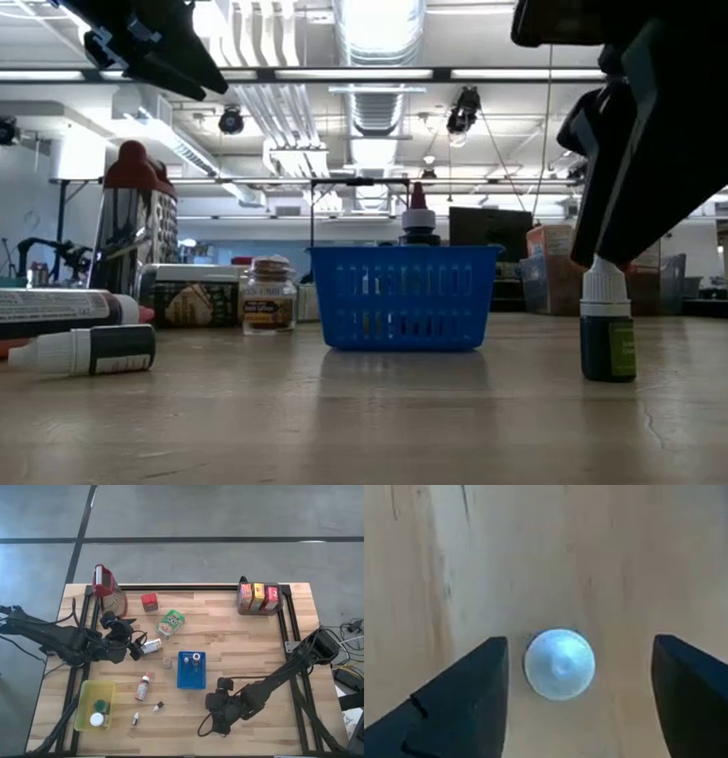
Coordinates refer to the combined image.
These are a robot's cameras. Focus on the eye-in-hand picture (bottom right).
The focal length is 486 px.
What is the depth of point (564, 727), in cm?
15.1
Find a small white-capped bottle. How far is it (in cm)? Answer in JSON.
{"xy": [558, 664], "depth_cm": 11.7}
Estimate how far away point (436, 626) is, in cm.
15.5
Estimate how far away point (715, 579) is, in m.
0.16
